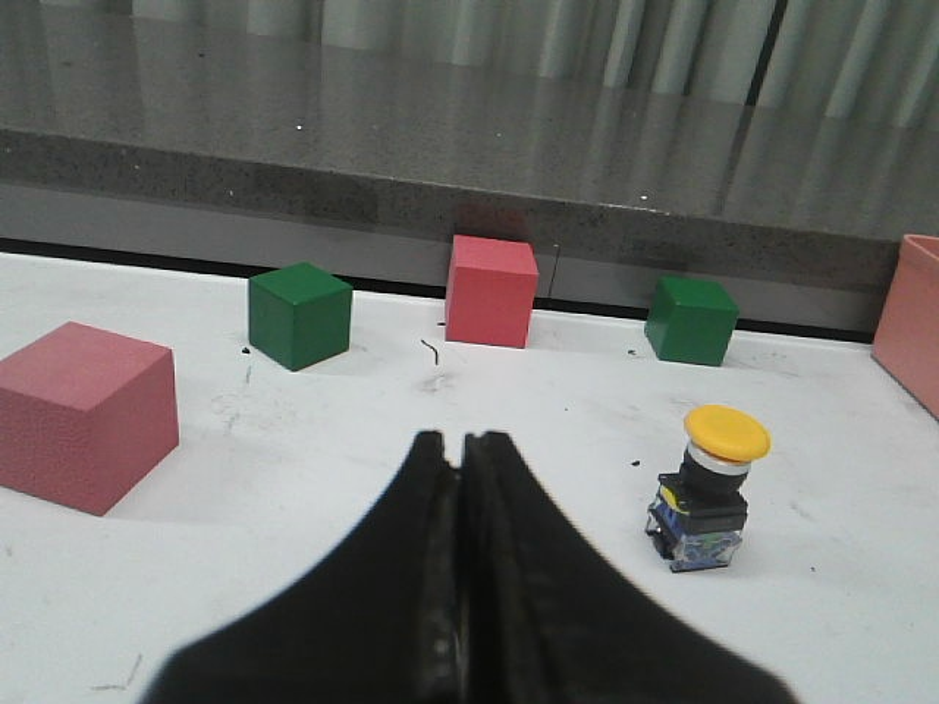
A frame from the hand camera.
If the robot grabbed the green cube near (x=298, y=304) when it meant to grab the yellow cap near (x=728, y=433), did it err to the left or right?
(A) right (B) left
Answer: (B)
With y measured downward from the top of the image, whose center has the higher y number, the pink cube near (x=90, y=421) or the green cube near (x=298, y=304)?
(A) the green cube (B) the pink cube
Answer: (B)
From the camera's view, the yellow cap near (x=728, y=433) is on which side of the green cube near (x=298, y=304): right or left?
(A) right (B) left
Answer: (A)
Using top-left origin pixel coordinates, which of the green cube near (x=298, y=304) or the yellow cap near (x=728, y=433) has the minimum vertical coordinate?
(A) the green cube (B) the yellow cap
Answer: (A)
